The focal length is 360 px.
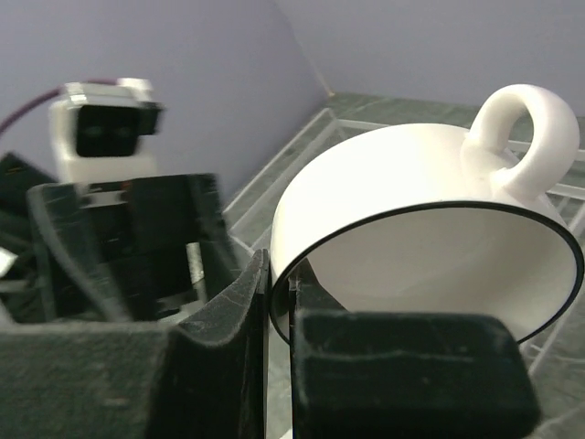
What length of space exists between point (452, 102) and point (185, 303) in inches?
23.57

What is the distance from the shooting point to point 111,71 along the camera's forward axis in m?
0.66

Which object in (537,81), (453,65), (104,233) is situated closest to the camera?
(104,233)

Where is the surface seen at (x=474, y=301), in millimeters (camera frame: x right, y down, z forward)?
(75, 36, 153)

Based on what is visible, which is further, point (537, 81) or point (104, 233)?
point (537, 81)

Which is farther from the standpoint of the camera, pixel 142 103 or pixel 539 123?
pixel 142 103

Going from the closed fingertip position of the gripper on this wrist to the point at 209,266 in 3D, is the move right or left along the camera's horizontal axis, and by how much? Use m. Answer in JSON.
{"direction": "left", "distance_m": 0.058}

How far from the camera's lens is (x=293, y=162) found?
2.599ft

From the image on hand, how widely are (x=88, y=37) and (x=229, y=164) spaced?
363mm

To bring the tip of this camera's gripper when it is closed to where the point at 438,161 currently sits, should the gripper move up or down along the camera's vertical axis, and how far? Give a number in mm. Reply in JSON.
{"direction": "up", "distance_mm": 33}

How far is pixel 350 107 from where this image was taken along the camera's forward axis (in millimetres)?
826

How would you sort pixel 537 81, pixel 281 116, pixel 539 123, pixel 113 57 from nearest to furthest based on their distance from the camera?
pixel 539 123 < pixel 537 81 < pixel 113 57 < pixel 281 116

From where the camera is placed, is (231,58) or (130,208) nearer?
(130,208)

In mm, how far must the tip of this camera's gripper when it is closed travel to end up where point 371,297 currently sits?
46

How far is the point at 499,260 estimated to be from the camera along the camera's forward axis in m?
0.14

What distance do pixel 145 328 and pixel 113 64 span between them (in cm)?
76.7

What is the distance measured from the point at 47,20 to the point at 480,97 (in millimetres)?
733

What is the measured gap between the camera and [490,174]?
0.333 ft

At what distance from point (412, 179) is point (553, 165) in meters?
0.04

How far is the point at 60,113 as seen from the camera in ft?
0.74

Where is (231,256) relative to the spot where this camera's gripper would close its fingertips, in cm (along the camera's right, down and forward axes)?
(-4.1, 0.9, 8.6)

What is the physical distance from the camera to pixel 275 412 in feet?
0.29

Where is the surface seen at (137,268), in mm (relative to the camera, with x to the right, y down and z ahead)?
(-106, 34, 234)

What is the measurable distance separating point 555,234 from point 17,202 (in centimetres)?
31.0

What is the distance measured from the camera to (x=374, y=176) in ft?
0.34

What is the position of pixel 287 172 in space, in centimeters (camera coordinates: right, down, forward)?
(-2.6, -9.7, 78.4)

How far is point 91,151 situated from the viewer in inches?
9.13
